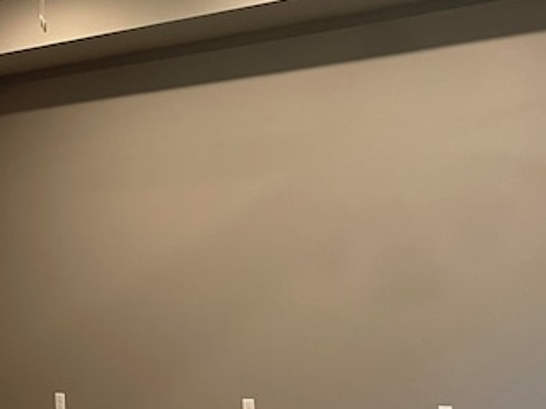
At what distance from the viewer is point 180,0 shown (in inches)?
209

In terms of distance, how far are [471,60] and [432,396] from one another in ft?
5.43

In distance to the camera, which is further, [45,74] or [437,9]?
[45,74]

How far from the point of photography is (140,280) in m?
6.15

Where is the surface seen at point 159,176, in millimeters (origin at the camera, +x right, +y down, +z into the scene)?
(-654, -160, 6078)

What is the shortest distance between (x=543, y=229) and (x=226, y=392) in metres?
2.06

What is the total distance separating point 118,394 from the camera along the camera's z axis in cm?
623

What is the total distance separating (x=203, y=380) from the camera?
589 centimetres

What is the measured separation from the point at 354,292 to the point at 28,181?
2424 mm

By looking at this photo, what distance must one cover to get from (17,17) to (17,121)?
95 cm

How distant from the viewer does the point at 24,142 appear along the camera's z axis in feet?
21.9

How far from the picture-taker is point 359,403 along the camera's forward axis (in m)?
5.33

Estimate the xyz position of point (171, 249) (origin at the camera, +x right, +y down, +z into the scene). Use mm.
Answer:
(-584, 262, 6028)

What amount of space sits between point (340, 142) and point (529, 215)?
3.61 ft

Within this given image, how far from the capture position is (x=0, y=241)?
6785mm

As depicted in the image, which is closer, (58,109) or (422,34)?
(422,34)

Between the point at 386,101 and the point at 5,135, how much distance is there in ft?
8.89

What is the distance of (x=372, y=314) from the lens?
5.29 meters

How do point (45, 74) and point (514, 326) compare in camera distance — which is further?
point (45, 74)

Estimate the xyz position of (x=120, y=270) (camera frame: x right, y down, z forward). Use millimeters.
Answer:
(-910, 394, 6240)

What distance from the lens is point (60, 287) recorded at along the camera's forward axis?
6.50m
